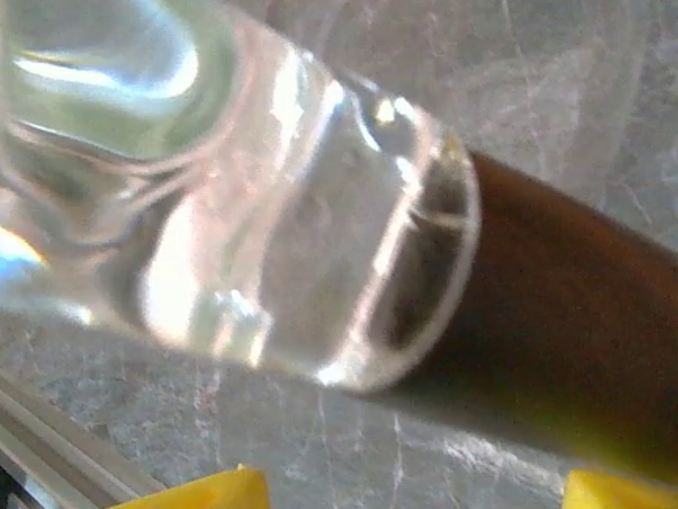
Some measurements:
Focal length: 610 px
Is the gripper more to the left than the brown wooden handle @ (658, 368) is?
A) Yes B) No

A) Yes

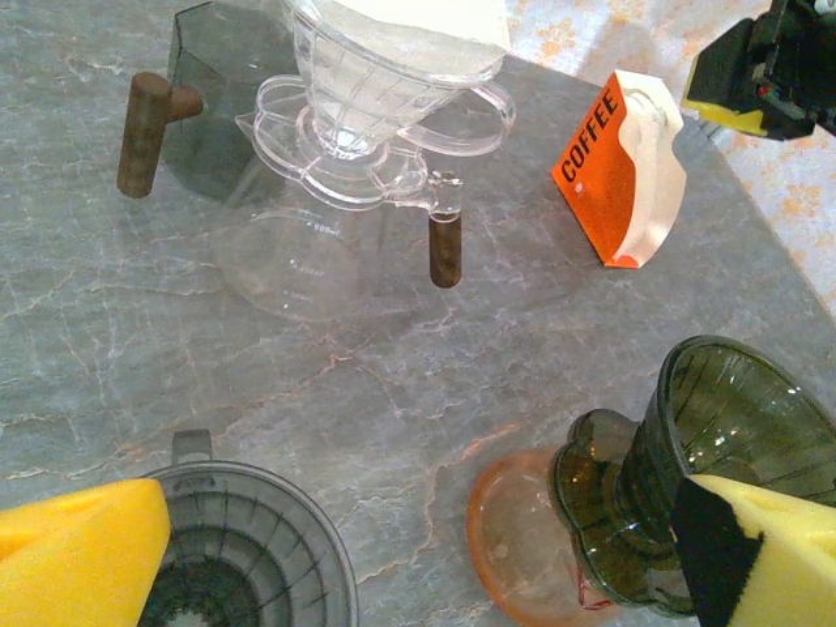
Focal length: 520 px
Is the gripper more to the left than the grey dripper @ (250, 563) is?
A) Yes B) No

B) No

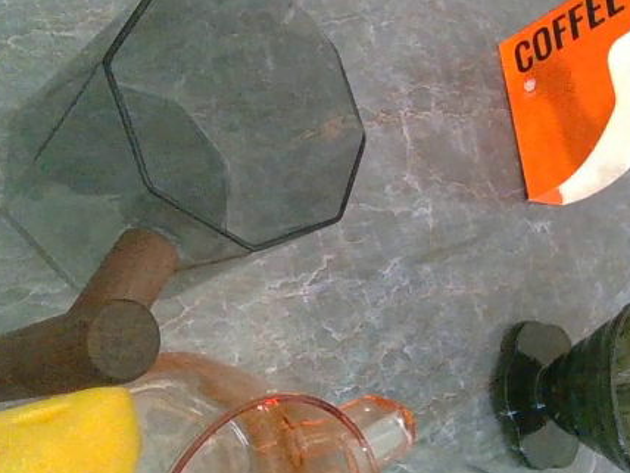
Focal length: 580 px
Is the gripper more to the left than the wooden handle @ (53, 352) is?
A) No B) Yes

A) No

